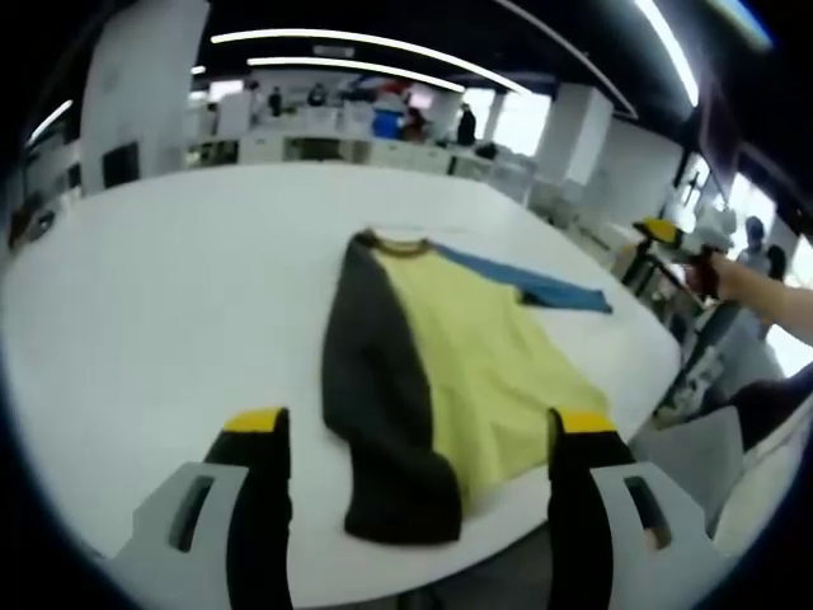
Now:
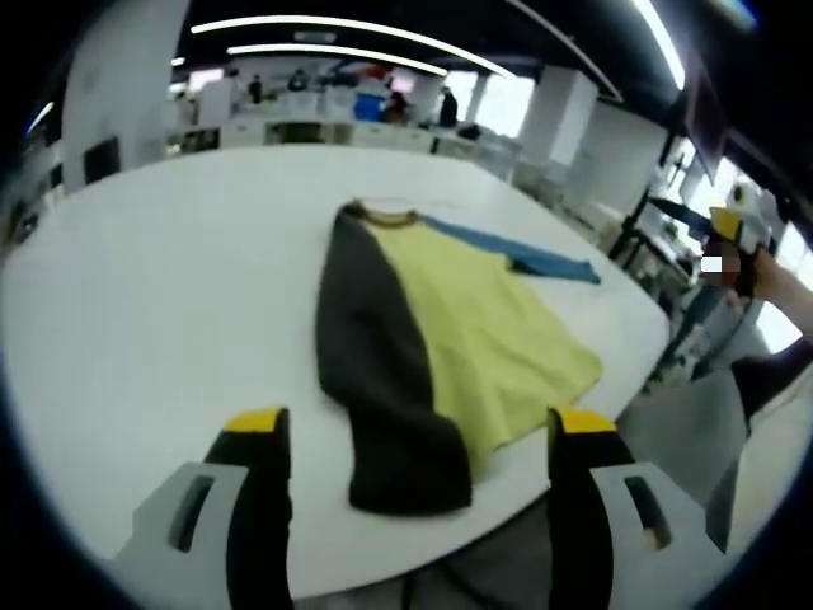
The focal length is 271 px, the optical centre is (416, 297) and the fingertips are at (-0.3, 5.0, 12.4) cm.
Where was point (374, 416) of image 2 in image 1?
[374, 456]
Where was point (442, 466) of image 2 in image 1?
[435, 503]
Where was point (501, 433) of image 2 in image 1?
[494, 474]
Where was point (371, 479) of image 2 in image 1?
[367, 512]
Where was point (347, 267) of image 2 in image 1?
[356, 298]
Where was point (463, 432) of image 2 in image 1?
[457, 473]
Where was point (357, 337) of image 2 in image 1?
[361, 375]
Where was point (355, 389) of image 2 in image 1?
[356, 427]
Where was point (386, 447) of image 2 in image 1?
[383, 483]
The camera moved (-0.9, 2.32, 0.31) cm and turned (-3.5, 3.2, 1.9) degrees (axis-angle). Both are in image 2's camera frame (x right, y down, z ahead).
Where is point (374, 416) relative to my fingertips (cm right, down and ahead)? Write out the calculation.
In image 1: (374, 456)
Lens distortion: too large to triangulate
Depth by eye ≈ 19.2 cm
Right of the camera ≈ -3.3 cm
Down from the camera ≈ 9.1 cm
From the fingertips = (right, down, depth) − fingertips = (-3.3, 9.1, 19.2) − (-0.3, 5.0, 12.4) = (-3.0, 4.1, 6.8) cm
Would the fingertips close on that exact spot? no
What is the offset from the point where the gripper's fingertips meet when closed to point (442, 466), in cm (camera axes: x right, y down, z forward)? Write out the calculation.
In image 1: (435, 503)
Lens distortion: too large to triangulate
Depth by eye ≈ 17.3 cm
Right of the camera ≈ 1.9 cm
Down from the camera ≈ 12.6 cm
From the fingertips = (right, down, depth) − fingertips = (1.9, 12.6, 17.3) − (-0.3, 5.0, 12.4) = (2.2, 7.6, 4.9) cm
Would the fingertips close on that exact spot? no
